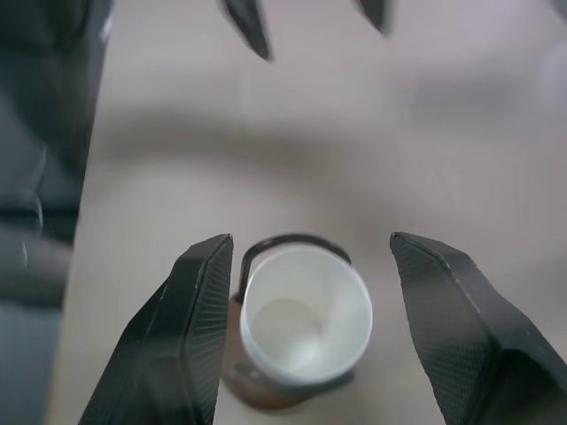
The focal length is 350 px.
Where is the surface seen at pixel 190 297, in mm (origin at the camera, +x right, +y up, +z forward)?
(-17, -17, 67)

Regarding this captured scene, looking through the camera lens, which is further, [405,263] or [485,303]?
[405,263]

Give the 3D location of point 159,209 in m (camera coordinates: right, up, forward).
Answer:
(-0.112, 0.003, 0.329)

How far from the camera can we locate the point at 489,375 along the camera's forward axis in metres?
0.060

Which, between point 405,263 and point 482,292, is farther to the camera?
point 405,263

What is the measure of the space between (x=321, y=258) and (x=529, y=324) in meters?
0.157

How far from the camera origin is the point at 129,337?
62mm

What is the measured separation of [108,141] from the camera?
0.352 m

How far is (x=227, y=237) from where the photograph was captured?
0.097m

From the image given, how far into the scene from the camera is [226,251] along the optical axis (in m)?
0.092

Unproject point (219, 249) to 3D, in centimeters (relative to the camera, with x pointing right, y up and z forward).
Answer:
(-1.5, -0.9, 8.7)

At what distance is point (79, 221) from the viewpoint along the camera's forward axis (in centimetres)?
31.0

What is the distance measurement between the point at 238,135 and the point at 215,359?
1.082 feet

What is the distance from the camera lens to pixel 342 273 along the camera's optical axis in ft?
0.706

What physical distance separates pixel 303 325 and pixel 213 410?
0.213 metres

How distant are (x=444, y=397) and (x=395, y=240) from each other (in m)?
0.042

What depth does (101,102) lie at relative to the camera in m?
0.372

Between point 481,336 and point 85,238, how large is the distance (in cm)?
31.8

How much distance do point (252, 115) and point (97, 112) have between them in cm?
16.6

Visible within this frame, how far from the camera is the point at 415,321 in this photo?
85 millimetres
